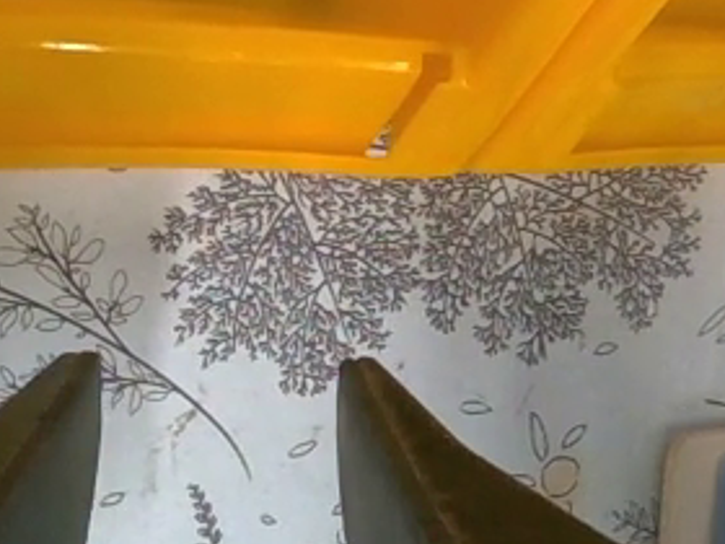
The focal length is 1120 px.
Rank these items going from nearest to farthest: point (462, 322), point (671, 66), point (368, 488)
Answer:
point (368, 488), point (671, 66), point (462, 322)

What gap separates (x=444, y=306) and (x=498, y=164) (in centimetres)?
4.8

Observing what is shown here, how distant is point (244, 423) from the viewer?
20.5 cm

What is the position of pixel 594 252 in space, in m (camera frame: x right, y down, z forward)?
(0.046, -0.004, 0.235)

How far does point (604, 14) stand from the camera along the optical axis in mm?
149

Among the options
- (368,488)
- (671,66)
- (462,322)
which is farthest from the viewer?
(462,322)

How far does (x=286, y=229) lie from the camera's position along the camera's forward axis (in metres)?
0.20

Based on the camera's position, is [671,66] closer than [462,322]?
Yes

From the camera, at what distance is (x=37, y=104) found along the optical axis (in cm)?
14.1

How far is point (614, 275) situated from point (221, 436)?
9.0 centimetres

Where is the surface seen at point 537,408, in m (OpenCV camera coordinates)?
(0.035, 0.028, 0.235)

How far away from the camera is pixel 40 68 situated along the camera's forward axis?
0.445ft

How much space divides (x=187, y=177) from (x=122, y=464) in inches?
2.05

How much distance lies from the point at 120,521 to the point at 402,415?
0.10 metres

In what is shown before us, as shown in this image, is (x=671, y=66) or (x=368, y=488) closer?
(x=368, y=488)

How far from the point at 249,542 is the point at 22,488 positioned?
4.76 inches

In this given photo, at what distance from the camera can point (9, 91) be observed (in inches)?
5.39

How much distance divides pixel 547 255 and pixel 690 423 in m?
0.06

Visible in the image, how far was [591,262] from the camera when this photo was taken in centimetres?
23.5

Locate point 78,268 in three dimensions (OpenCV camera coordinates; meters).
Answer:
(-0.049, -0.001, 0.186)

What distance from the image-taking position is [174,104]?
14.8 cm

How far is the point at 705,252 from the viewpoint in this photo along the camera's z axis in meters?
0.25
